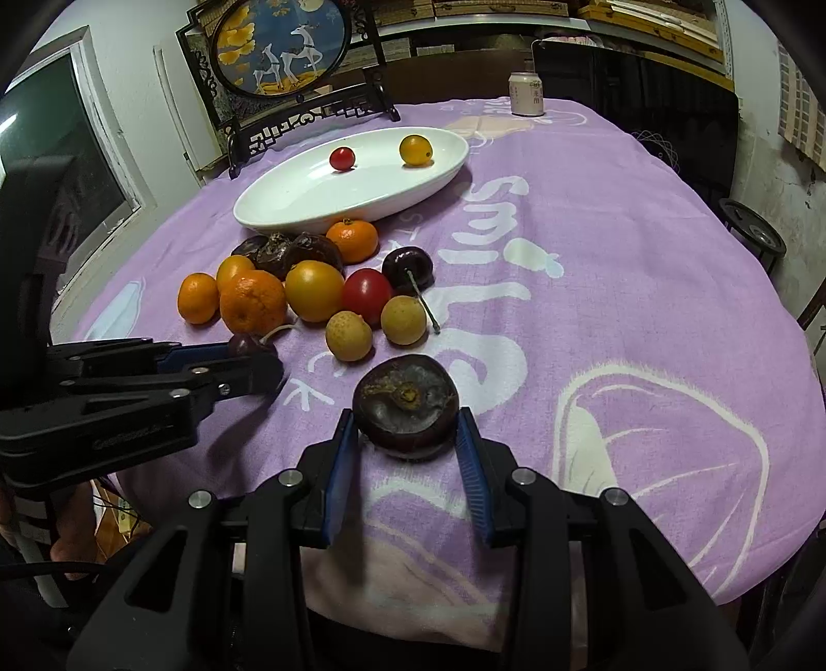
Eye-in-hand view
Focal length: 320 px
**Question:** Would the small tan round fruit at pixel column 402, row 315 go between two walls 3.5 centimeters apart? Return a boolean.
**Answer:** true

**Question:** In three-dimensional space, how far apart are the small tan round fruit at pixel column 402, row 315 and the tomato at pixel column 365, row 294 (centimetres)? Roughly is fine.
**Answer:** 3 centimeters

